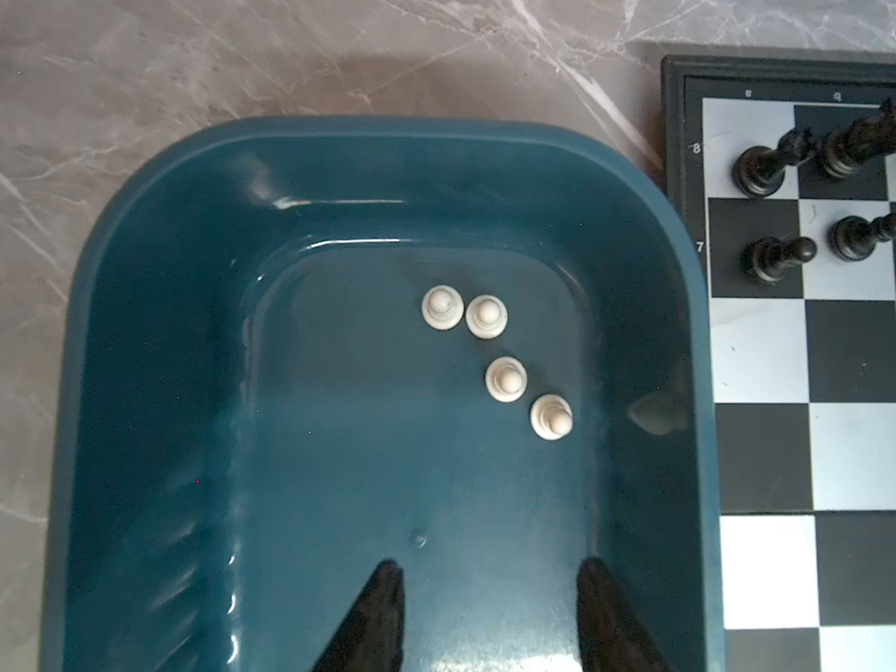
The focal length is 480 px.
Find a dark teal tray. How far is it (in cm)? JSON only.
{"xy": [158, 353], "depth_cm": 14.2}
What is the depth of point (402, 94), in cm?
19.6
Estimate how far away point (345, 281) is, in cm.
18.3
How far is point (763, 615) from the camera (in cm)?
16.7
